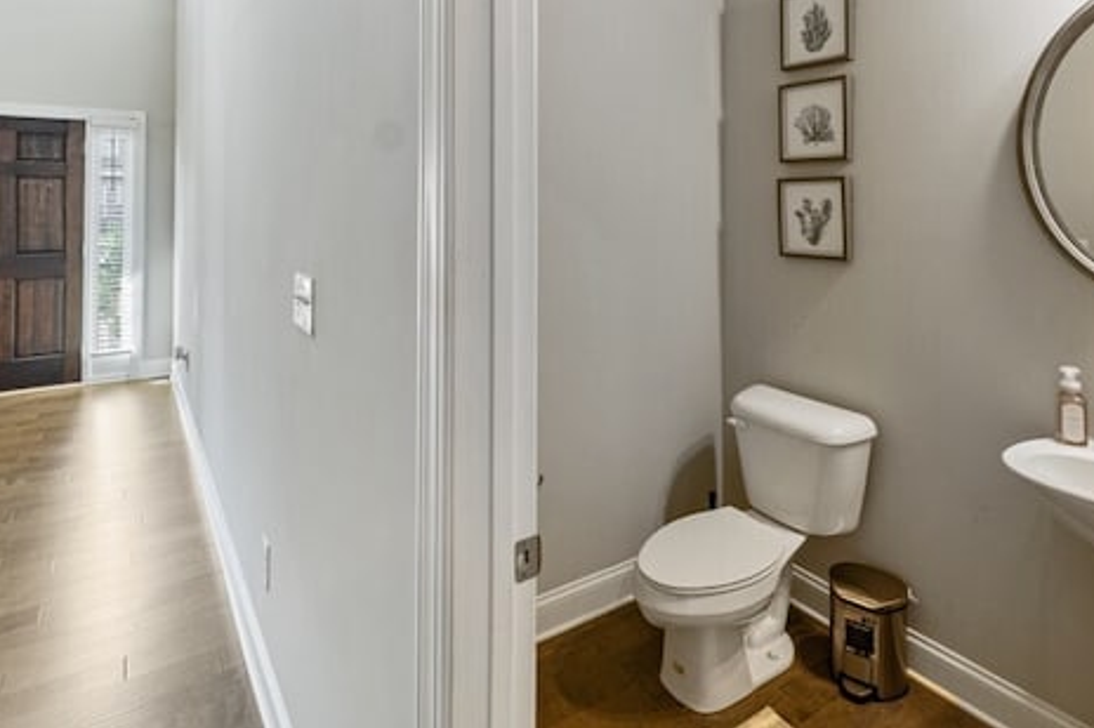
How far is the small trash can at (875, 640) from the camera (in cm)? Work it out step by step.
Opposite edges: (866, 563), (866, 702)
True span: about 38.8 cm
Span in pixels = 702 - 563 = 139 px
Focal length: about 730 px
Depth = focal length * true span / span in pixels = 730 * 38.8 / 139 = 203.8 cm
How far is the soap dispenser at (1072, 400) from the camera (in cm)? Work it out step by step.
Opposite edges: (1071, 365), (1072, 445)
True span: about 18.9 cm
Span in pixels = sqrt((1072 - 1071)^2 + (445 - 365)^2) = 80 px
Depth = focal length * true span / span in pixels = 730 * 18.9 / 80 = 172.5 cm
